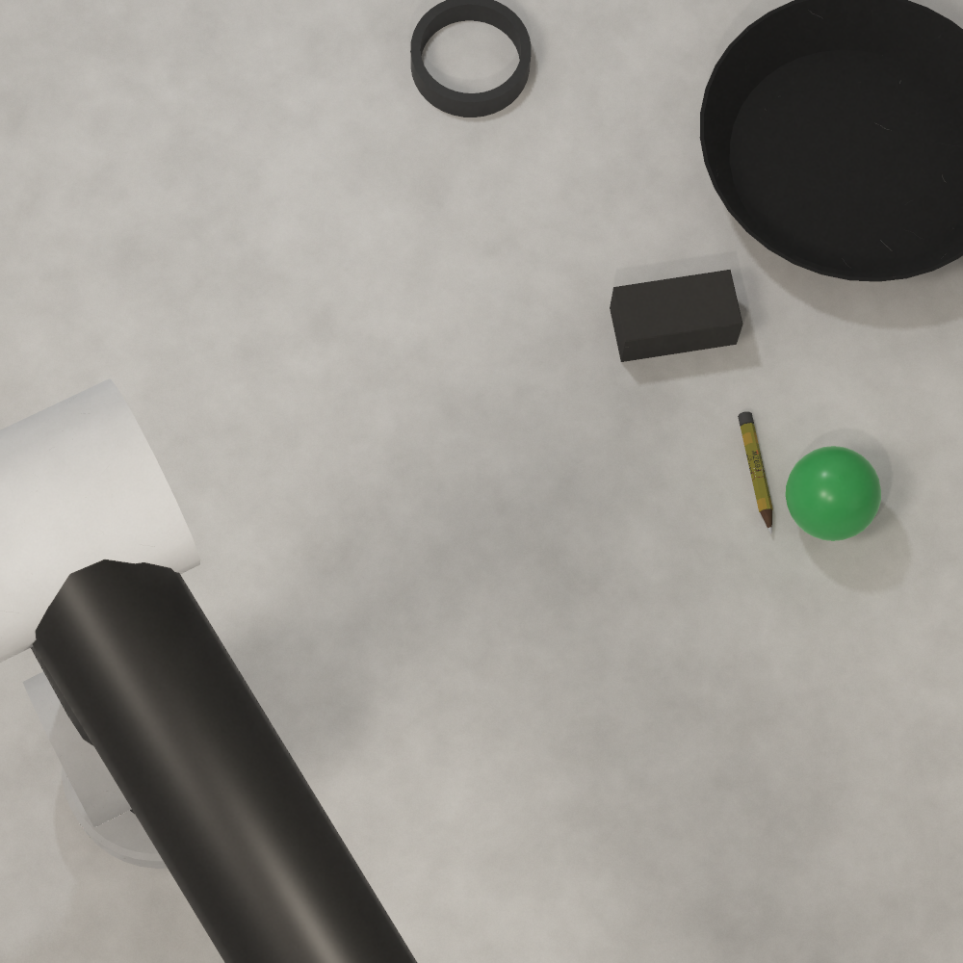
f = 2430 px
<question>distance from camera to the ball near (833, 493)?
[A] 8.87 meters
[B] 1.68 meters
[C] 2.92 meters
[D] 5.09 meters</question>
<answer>[B]</answer>
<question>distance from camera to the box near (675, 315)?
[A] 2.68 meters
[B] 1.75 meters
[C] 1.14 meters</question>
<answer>[B]</answer>
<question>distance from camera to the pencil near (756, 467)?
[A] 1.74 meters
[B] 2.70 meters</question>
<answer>[A]</answer>
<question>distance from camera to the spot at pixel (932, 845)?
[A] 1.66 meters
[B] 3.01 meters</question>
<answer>[A]</answer>
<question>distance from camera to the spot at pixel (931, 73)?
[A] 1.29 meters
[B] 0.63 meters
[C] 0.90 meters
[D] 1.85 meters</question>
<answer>[D]</answer>
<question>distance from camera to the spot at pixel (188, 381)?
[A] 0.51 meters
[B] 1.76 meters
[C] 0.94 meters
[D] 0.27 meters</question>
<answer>[B]</answer>
